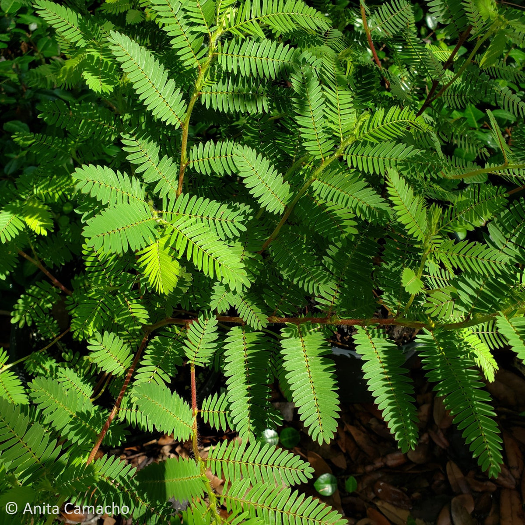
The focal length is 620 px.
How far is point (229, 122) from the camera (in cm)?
38.9
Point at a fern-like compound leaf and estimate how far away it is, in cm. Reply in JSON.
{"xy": [463, 396], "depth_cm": 28.8}
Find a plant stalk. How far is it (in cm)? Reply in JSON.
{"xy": [118, 399], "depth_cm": 33.7}
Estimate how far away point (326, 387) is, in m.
0.305
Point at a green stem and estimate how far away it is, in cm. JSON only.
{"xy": [191, 106], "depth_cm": 29.5}
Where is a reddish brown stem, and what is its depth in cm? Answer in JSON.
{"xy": [338, 321], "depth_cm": 31.7}
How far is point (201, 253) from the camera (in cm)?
28.6
